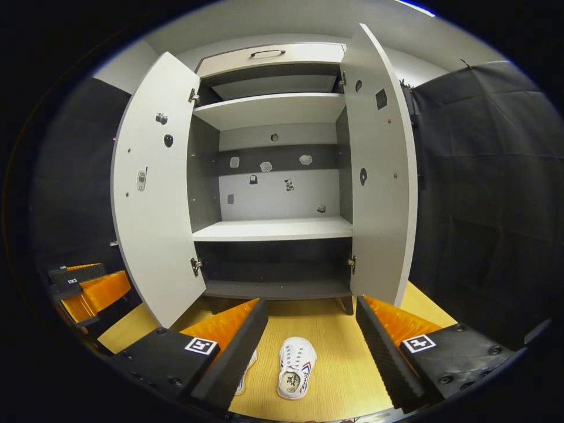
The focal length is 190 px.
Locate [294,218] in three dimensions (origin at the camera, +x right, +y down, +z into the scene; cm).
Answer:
(5.0, 3.3, 75.1)

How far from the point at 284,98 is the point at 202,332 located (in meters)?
0.599

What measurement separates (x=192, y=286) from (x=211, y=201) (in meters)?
0.367

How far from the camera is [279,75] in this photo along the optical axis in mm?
521

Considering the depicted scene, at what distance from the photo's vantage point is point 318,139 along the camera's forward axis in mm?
710

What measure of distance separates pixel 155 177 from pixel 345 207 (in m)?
0.603

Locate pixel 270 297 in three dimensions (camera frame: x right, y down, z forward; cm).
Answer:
(-4.0, 27.6, 48.3)

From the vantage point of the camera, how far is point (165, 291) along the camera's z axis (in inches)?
13.45

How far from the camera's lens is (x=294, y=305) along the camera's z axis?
1.995ft

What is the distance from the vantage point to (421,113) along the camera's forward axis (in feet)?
2.637

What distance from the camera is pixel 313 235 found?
0.468 meters

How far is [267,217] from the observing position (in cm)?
77.9

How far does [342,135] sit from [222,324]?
0.688 meters

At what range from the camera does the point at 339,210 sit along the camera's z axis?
0.747 m

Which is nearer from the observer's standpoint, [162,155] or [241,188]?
[162,155]

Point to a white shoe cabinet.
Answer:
[272,229]

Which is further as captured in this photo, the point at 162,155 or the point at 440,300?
the point at 440,300

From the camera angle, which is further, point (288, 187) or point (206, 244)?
point (288, 187)
